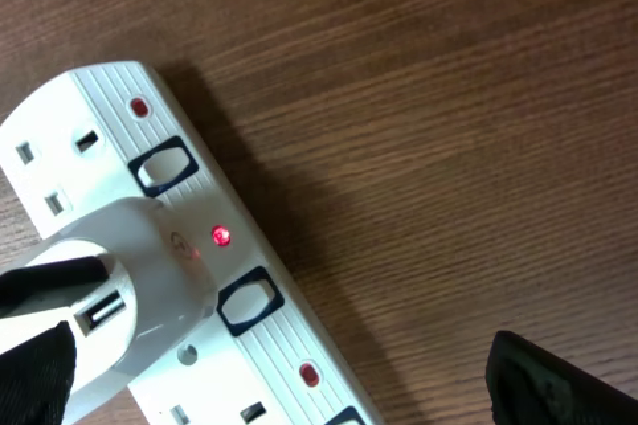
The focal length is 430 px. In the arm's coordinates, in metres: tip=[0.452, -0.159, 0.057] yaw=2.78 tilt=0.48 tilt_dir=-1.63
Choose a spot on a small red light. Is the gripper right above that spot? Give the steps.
Small red light: at (220, 232)
Where the gripper would land: (307, 297)
Gap right in the picture ~ -0.029 m
Gap up in the picture ~ 0.023 m
Picture right, in the arm's axes = (cos(yaw), sin(yaw)) = (cos(2.78), sin(2.78)) = (-0.935, 0.354)
Picture up, in the arm's axes = (-sin(yaw), cos(yaw)) = (-0.354, -0.935)
Move = gap right * picture right + gap up * picture up = -0.029 * (-0.935, 0.354) + 0.023 * (-0.354, -0.935) = (0.019, -0.032) m
New position = tip + move = (0.452, -0.159) + (0.019, -0.032) = (0.471, -0.191) m
Distance to move = sqrt(0.019**2 + (-0.032)**2) = 0.037 m
Lined up (within 0.02 m)? 0.037 >= 0.02, so no
